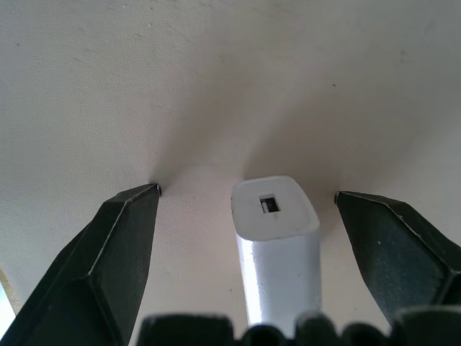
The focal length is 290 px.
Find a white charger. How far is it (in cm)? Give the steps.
Pixel: (276, 219)
Edges: (240, 262), (319, 251)
Span in the image = √((319 - 240)² + (262 - 251)²) = 80 px
True span ≈ 2.2 cm
Depth = focal length × true span / span in the image = 290 × 2.2 / 80 = 8.0 cm
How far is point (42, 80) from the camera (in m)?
0.090
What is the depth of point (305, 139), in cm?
9.9
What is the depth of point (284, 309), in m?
0.077
